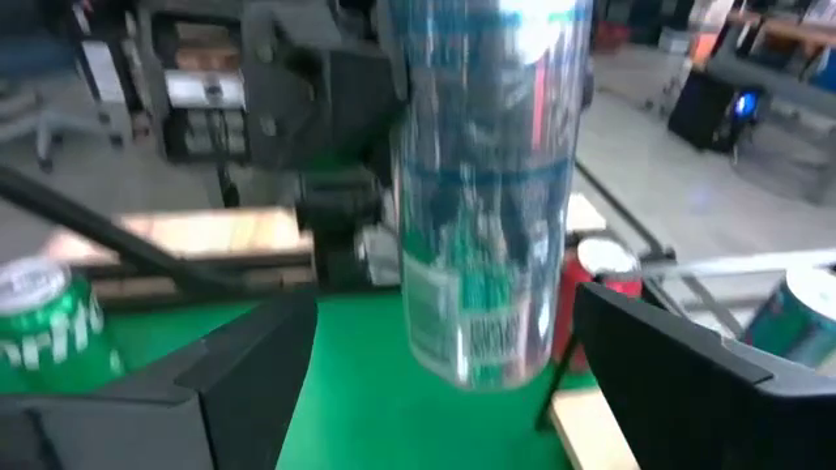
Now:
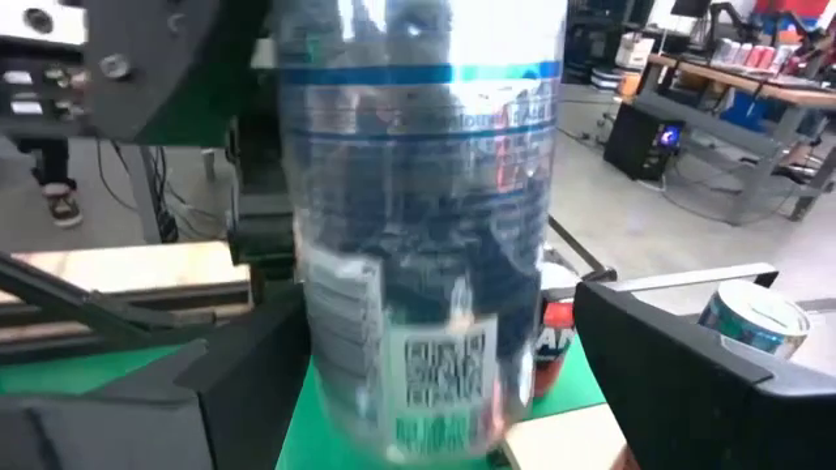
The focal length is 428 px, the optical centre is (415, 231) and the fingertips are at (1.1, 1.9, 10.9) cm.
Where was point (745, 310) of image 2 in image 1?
[814, 300]
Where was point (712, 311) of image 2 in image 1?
[777, 299]
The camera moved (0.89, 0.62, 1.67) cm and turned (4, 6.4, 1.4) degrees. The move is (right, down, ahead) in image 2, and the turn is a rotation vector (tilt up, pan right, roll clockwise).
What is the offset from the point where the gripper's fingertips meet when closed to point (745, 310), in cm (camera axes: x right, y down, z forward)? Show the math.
In image 1: (814, 300)
Lens distortion: small
Corrected for the turn = (814, 300) rotated by (-4, -6.4, -1.4) degrees = (739, 315)
Disparity in x = 739 - 745 = -6 px, too small to triangulate
Depth ≈ 27.1 cm
Right of the camera ≈ 21.3 cm
Down from the camera ≈ 5.1 cm
From the fingertips = (right, down, depth) - fingertips = (21.3, 5.1, 27.1) - (1.1, 1.9, 10.9) = (20.2, 3.2, 16.2) cm
Would closing now pinch that exact spot? no
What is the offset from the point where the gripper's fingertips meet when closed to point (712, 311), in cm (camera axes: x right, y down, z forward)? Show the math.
In image 1: (777, 299)
Lens distortion: small
Corrected for the turn = (777, 299) rotated by (-4, -6.4, -1.4) degrees = (707, 315)
Disparity in x = 707 - 712 = -5 px, too small to triangulate
Depth ≈ 28.6 cm
Right of the camera ≈ 20.2 cm
Down from the camera ≈ 5.4 cm
From the fingertips = (right, down, depth) - fingertips = (20.2, 5.4, 28.6) - (1.1, 1.9, 10.9) = (19.1, 3.5, 17.7) cm
Would closing now pinch that exact spot? no
